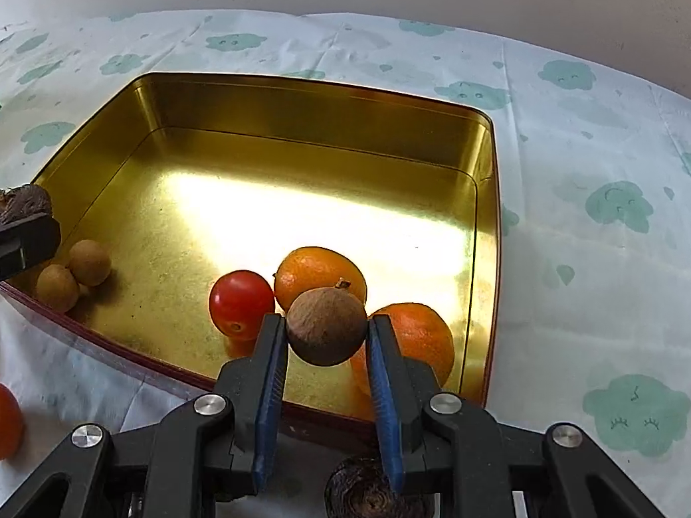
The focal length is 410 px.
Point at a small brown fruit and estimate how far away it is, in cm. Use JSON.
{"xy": [326, 327], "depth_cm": 10.9}
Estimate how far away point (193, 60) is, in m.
0.370
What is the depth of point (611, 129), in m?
0.286
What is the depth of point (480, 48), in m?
0.368
